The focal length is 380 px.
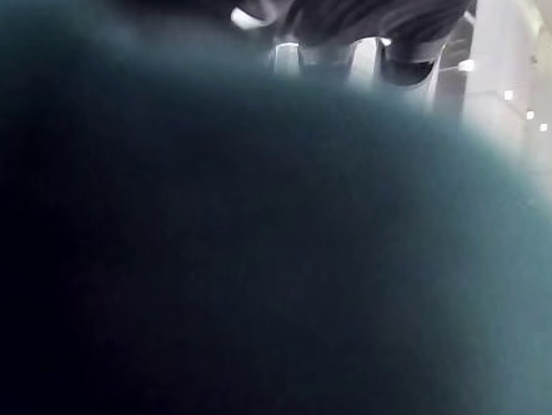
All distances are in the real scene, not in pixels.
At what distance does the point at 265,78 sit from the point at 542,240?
62mm

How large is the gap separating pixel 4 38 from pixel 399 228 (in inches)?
2.39

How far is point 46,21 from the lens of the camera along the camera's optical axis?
0.05 metres

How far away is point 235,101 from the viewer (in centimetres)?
6.3

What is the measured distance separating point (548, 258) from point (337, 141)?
1.92 inches

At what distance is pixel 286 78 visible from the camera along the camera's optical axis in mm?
69

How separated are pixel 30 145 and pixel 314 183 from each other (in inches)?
1.58

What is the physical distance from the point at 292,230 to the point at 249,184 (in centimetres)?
1.0

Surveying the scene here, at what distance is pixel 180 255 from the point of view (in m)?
0.06

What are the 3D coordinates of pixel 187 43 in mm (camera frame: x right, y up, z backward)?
(-15, 28, -64)

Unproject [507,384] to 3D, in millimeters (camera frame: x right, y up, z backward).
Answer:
(38, -29, -61)

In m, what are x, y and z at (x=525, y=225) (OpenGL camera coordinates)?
(0.048, -0.003, -0.071)

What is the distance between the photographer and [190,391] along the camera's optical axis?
0.164 feet

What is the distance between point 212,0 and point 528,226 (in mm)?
78

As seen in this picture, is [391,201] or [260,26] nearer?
[391,201]

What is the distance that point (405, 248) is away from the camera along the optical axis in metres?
0.06

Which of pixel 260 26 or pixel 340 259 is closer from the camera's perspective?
pixel 340 259

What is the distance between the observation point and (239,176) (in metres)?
0.06

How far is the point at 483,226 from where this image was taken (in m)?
0.07

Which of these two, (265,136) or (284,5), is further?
(284,5)

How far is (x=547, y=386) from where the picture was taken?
62 millimetres
